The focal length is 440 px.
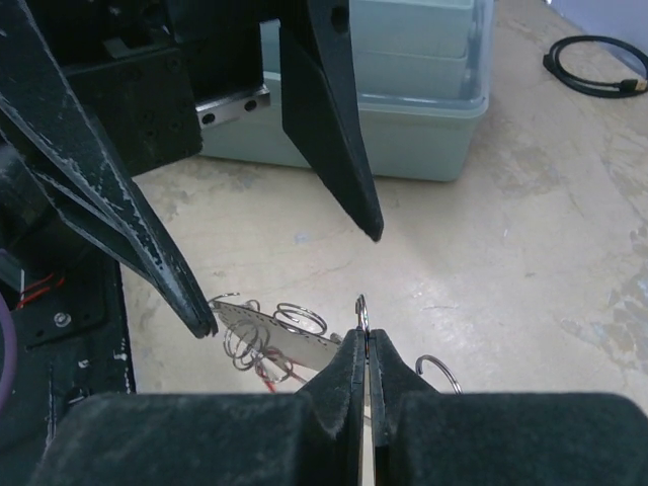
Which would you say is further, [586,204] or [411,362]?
[586,204]

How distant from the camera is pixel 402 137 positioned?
17.10 inches

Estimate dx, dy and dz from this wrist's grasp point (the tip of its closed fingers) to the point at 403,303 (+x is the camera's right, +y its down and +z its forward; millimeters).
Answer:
(60, 28, 259)

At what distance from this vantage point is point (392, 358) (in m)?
0.106

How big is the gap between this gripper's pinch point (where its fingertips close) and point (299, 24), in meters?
0.107

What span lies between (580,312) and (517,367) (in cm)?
8.4

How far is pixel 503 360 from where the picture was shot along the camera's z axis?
0.362 meters

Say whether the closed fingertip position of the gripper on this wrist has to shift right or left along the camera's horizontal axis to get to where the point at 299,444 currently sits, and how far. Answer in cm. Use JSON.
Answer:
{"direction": "left", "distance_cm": 1.7}

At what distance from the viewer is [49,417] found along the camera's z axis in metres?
0.381

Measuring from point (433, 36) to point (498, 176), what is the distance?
188 mm

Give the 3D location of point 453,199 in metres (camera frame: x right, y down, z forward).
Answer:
(0.142, -0.047, 0.472)

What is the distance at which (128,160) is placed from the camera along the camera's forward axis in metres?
0.182

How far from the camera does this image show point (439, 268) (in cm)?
42.3

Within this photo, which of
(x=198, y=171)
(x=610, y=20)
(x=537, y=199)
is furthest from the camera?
(x=610, y=20)

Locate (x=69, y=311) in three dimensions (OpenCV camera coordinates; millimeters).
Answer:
(-235, 64, 434)

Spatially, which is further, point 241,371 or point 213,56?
point 241,371

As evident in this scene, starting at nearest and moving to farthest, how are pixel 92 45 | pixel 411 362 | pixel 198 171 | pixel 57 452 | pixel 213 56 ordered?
pixel 57 452 < pixel 92 45 < pixel 213 56 < pixel 411 362 < pixel 198 171

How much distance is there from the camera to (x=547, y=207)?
45.1 cm

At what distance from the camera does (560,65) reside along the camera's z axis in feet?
1.912

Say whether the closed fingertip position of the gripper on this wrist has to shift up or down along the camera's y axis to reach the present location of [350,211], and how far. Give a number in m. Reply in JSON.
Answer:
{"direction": "up", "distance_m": 0.041}

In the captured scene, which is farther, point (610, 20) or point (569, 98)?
point (610, 20)

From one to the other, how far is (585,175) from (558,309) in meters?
0.184

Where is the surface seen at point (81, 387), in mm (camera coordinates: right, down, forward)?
(-204, 123, 393)

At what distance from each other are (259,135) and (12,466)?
0.357 m

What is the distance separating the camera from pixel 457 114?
38.8cm

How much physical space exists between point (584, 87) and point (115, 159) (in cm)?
61.1

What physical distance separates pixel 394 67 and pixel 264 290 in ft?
0.786
